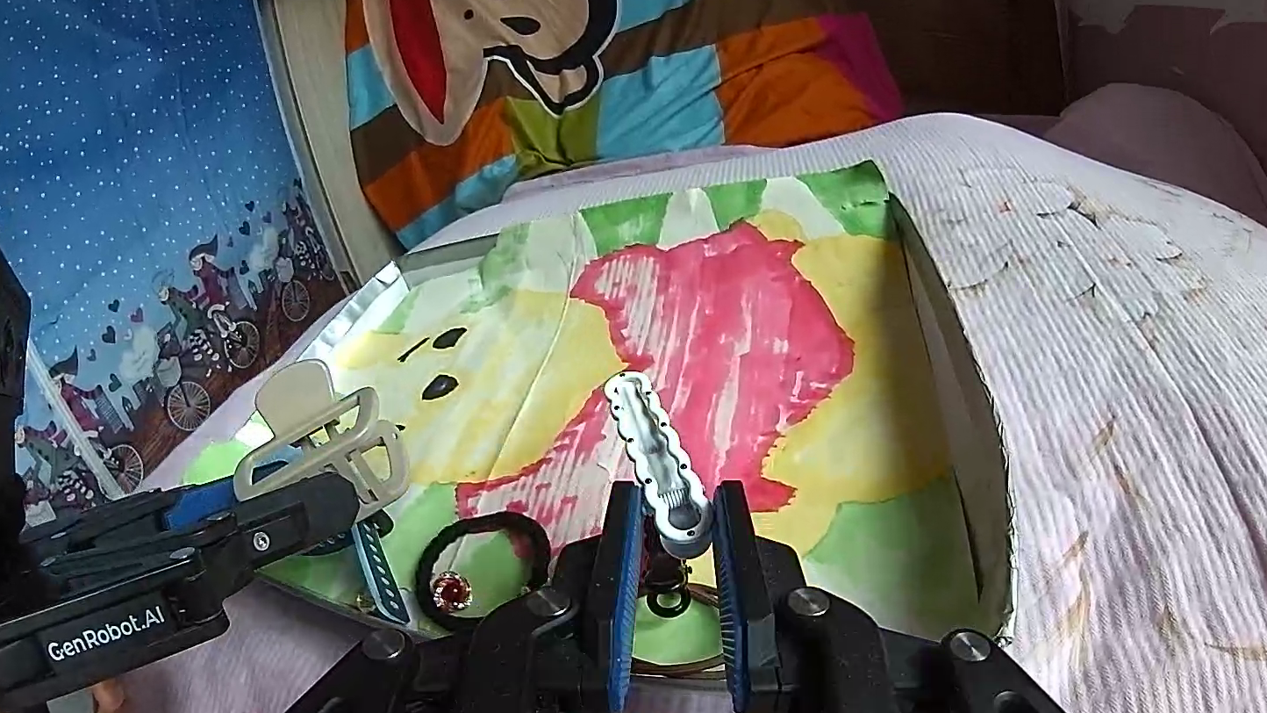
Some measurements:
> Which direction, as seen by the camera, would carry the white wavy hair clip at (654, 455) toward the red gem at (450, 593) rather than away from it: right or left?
left
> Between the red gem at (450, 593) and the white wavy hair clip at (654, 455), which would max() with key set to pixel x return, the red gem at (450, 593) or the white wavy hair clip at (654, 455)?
the white wavy hair clip
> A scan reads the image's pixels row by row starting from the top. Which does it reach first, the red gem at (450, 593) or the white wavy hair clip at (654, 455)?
the white wavy hair clip
